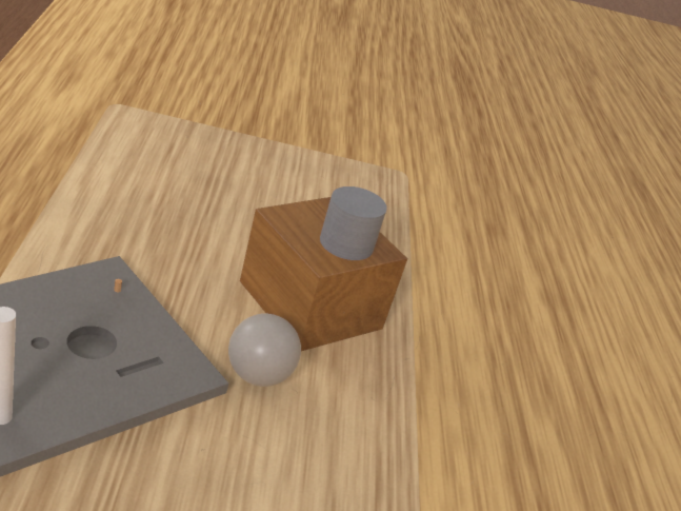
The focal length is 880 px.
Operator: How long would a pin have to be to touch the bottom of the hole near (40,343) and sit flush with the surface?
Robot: 0.3 cm.
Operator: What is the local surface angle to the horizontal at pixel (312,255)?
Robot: 0 degrees.
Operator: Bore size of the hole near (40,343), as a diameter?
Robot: 0.9 cm.
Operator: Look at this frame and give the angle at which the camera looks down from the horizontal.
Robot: 33 degrees.
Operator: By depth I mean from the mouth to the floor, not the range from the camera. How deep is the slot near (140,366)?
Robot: 0.3 cm.
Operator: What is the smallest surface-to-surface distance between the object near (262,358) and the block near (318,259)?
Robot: 1.5 cm.
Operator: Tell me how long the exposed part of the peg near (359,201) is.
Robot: 3.0 cm.
